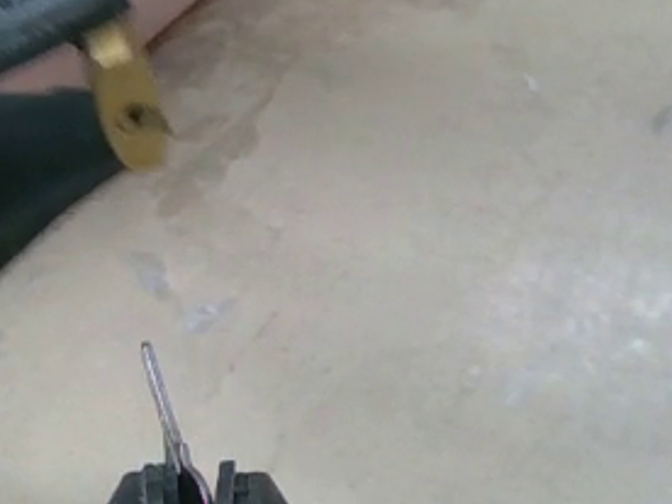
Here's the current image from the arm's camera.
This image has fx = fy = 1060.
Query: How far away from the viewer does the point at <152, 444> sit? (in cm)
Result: ~42.1 cm
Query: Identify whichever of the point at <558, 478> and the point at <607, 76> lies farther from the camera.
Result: the point at <607, 76>
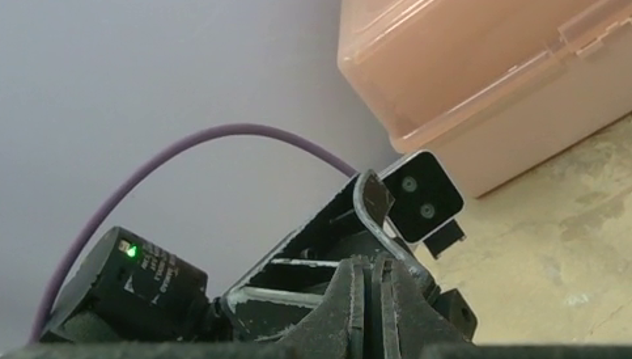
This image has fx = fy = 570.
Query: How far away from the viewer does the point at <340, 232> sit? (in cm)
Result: ~24.8 cm
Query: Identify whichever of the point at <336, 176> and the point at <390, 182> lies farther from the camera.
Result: the point at <336, 176>
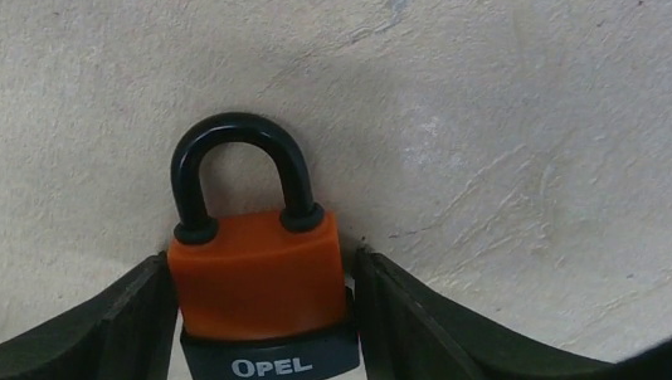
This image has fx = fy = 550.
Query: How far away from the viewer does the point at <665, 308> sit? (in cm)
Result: ~17.6 cm
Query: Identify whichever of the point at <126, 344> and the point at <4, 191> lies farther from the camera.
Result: the point at <4, 191>
